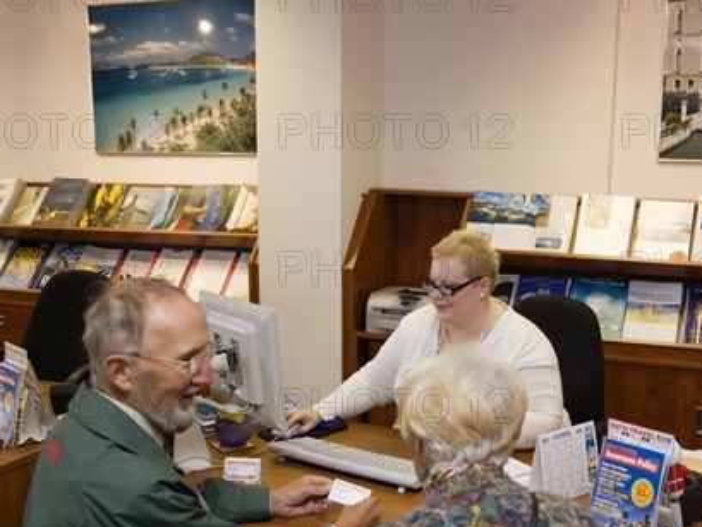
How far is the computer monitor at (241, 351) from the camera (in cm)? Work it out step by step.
Endpoints: (202, 292), (282, 426)
Actual span ≈ 42.3 cm
Apparent span = √((282 − 202)² + (426 − 292)²) = 156 px
Focal length ≈ 810 px
Distance = focal length × actual span ÷ apparent span = 810 × 42.3 ÷ 156 = 219.6 cm
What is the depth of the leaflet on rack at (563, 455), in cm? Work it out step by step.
Endpoints: (569, 426), (568, 498)
Actual span ≈ 17.3 cm
Apparent span = √((569 − 568)² + (498 − 426)²) = 72 px
Distance = focal length × actual span ÷ apparent span = 810 × 17.3 ÷ 72 = 194.6 cm
